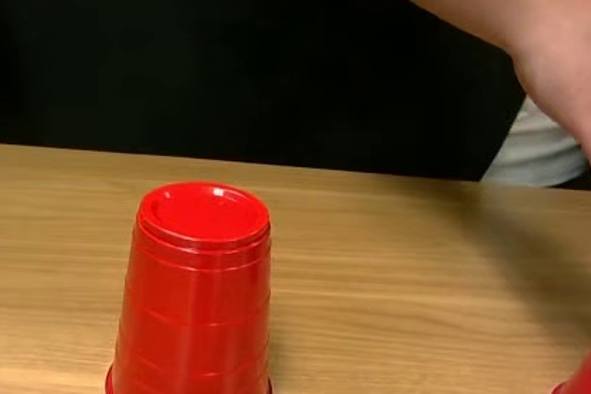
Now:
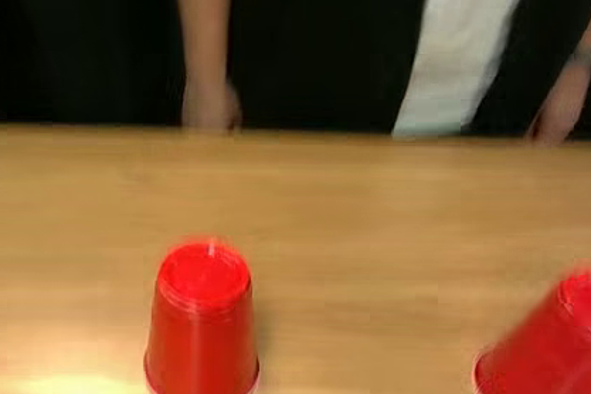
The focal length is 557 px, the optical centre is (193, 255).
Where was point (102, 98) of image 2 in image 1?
[90, 129]
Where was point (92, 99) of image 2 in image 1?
[79, 130]
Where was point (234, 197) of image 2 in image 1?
hidden
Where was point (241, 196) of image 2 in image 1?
hidden
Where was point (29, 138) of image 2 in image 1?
[3, 154]
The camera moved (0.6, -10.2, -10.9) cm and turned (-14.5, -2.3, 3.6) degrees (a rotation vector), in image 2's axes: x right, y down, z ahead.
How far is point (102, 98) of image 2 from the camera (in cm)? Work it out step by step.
Same point in image 1: (90, 129)
Lens distortion: small
Corrected for the turn = (90, 129) rotated by (14.5, 2.3, -3.6) degrees = (91, -23)
Parallax in y = -23 − 98 = -121 px
Pixels from centre = -23 − 255 = -278 px
Depth = (focal length × move down − pixels from centre × move ahead) / parallax = (557 × (-10.2) − (-278) × (-10.9)) / (-121) = (-5681.4 − 3030.2) / (-121) = -8711.6 / (-121) = 72.0 cm
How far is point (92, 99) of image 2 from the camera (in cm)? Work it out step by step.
Same point in image 1: (79, 130)
Lens distortion: small
Corrected for the turn = (79, 130) rotated by (14.5, 2.3, -3.6) degrees = (80, -21)
Parallax in y = -21 − 99 = -120 px
Pixels from centre = -21 − 255 = -276 px
Depth = (focal length × move down − pixels from centre × move ahead) / parallax = (557 × (-10.2) − (-276) × (-10.9)) / (-120) = (-5681.4 − 3008.4) / (-120) = -8689.8 / (-120) = 72.4 cm
